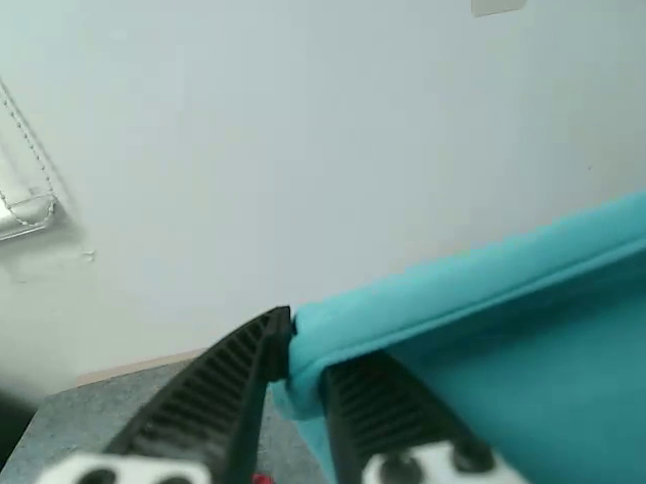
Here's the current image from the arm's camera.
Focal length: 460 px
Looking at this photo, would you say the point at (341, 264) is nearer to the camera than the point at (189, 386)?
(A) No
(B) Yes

A

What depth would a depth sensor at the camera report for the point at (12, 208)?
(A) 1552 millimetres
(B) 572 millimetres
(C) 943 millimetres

B

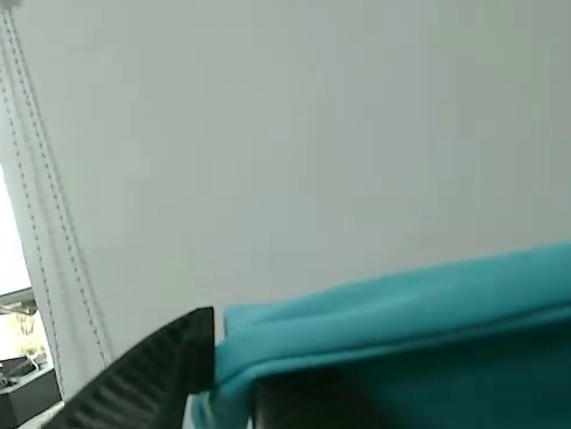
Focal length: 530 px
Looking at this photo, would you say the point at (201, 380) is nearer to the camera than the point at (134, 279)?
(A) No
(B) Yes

B

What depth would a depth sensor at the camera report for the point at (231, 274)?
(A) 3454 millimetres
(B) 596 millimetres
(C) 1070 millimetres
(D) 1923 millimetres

B

